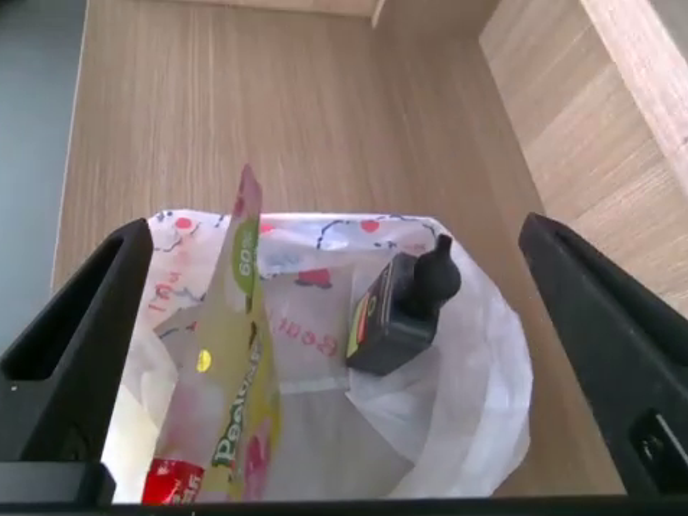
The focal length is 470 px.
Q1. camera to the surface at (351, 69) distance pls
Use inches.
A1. Around 21.2 inches

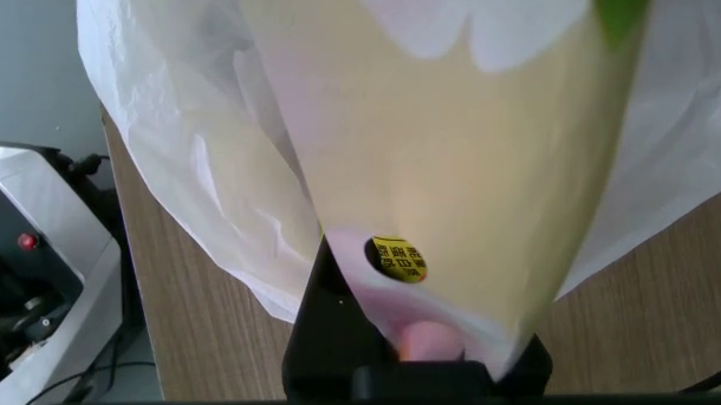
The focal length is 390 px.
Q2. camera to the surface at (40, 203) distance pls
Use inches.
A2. Around 27.7 inches

